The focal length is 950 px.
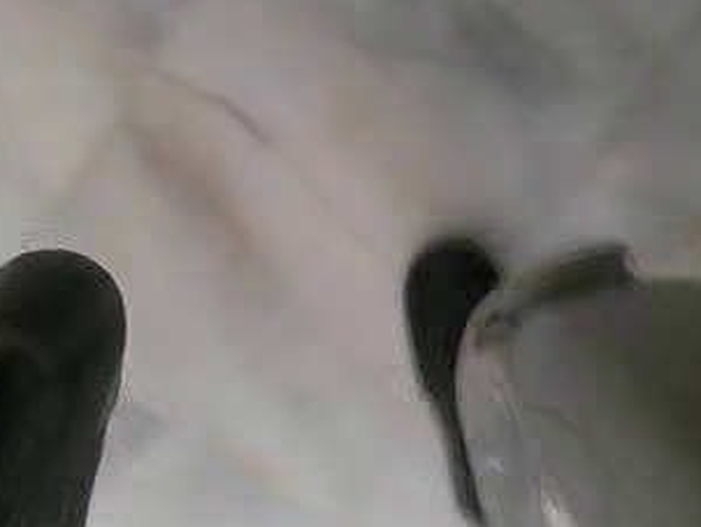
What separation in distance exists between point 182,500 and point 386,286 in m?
0.198

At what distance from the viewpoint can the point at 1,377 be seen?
0.073 m

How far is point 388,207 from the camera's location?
0.602m

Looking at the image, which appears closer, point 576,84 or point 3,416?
point 3,416

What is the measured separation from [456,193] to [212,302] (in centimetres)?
17.2

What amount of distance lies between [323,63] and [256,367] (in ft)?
0.658

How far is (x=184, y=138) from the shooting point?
1.996ft

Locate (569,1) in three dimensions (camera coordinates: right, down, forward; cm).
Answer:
(13.7, -16.3, 58.5)

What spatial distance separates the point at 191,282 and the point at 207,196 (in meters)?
0.057

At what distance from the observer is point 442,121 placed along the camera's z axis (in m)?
0.595

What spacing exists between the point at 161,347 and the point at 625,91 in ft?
1.112

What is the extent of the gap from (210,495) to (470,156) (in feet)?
0.921

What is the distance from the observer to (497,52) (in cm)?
58.9

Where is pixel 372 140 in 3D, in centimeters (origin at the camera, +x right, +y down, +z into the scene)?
(1.4, -7.8, 59.9)

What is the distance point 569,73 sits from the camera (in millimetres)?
587

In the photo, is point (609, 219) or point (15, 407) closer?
point (15, 407)

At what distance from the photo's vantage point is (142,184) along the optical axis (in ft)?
2.012

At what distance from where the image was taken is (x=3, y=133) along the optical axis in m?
0.617

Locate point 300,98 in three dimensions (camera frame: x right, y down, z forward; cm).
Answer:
(-3.2, -10.5, 60.0)

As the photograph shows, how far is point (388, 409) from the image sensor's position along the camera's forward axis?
61.6 centimetres
